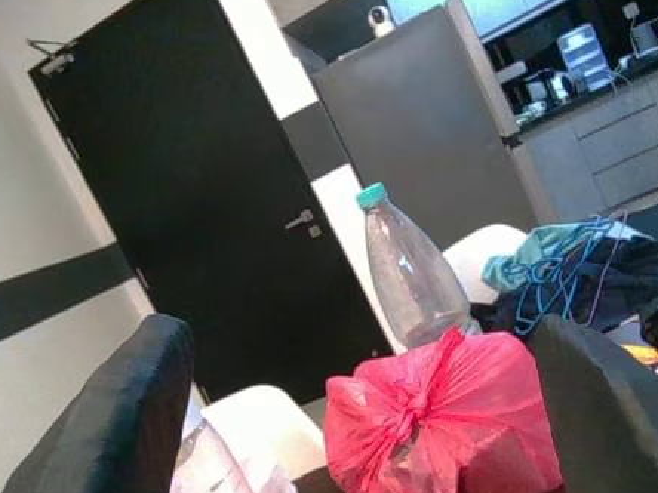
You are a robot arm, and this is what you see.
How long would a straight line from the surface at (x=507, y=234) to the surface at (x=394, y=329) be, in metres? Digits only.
0.84
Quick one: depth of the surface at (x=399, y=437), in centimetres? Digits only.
40
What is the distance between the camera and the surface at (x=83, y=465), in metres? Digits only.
0.07
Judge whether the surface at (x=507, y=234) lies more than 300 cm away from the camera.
No
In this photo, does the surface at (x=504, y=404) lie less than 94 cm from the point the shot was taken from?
Yes
